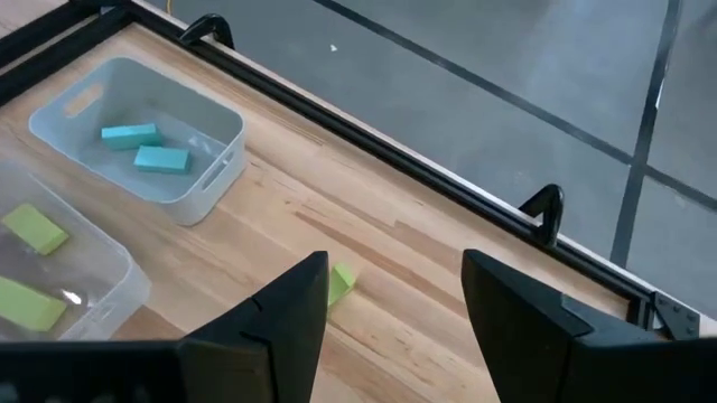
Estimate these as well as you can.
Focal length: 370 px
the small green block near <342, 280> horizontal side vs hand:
Left
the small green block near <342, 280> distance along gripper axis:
26.1 cm
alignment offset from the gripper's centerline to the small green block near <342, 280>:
3.8 cm to the left and 17.3 cm down
